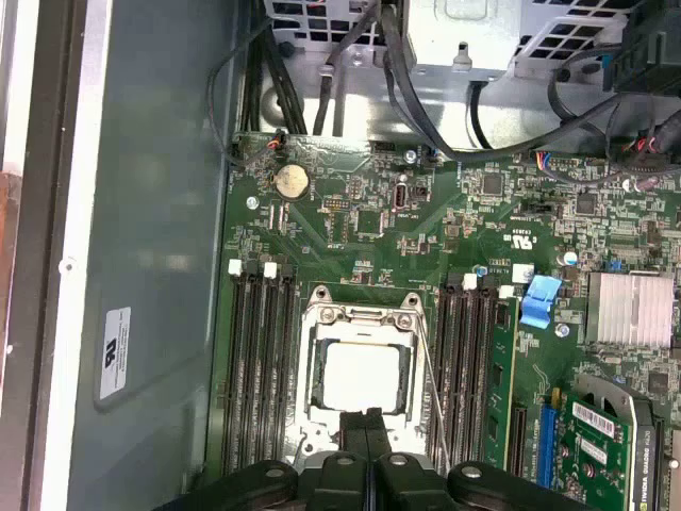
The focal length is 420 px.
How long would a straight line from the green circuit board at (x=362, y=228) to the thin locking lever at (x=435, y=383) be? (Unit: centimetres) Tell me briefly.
The green circuit board at (x=362, y=228) and the thin locking lever at (x=435, y=383) are 10.2 centimeters apart.
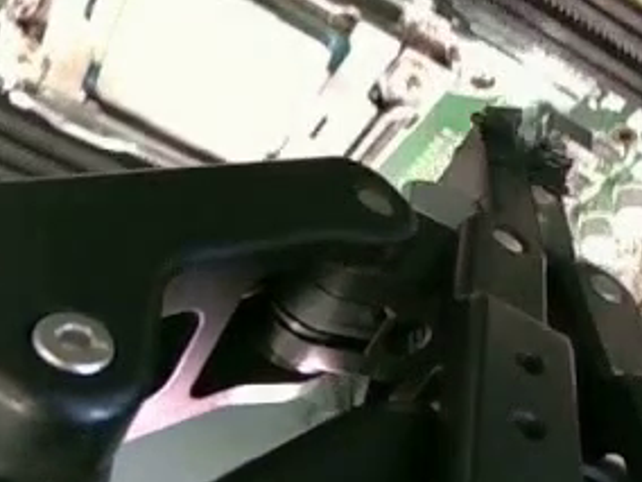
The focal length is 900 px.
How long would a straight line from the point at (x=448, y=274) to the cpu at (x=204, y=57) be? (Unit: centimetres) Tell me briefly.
The point at (x=448, y=274) and the cpu at (x=204, y=57) are 8.6 centimeters apart.
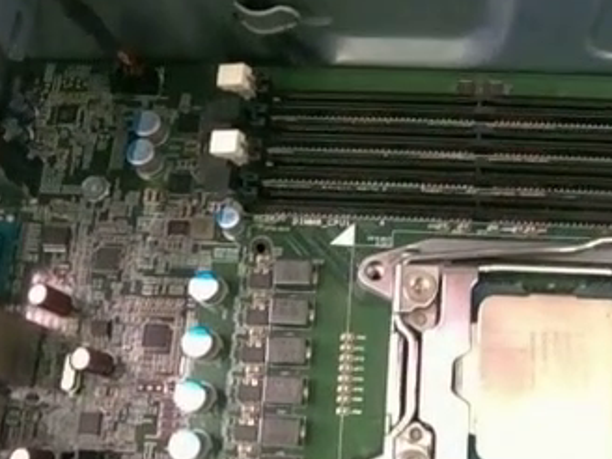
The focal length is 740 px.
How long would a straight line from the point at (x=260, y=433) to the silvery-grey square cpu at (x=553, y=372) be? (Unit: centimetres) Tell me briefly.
The point at (x=260, y=433) and the silvery-grey square cpu at (x=553, y=372) are 7.6 centimeters apart.
